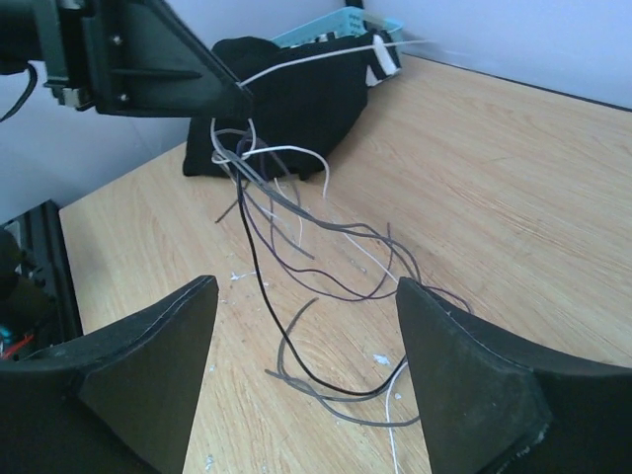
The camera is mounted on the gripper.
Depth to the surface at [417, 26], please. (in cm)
I'd say 75.0 centimetres.

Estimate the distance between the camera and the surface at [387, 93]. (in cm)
Its depth is about 67.3 centimetres.

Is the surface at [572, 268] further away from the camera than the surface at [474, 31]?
no

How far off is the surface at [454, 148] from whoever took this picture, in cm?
Somewhere near 52.5 centimetres.

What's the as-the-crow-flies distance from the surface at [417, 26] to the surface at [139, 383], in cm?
They're about 83.6 centimetres apart.

